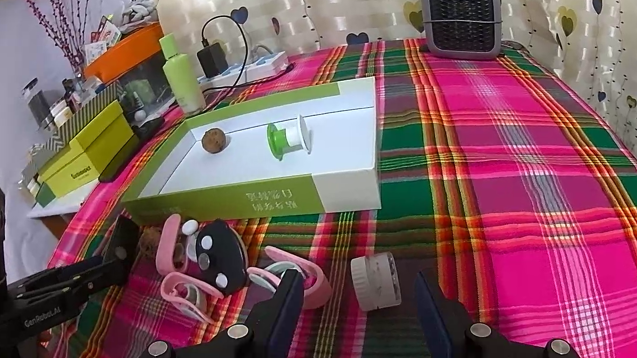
The width across the white spool at (376, 281) works out to 21 millimetres.
Looking at the white spool at (376, 281) and the small grey heater at (461, 17), the camera sits closer to the white spool.
When the green-and-white tray at (249, 201) and the black dotted disc at (219, 256) are compared by distance to the camera, the closer is the black dotted disc.
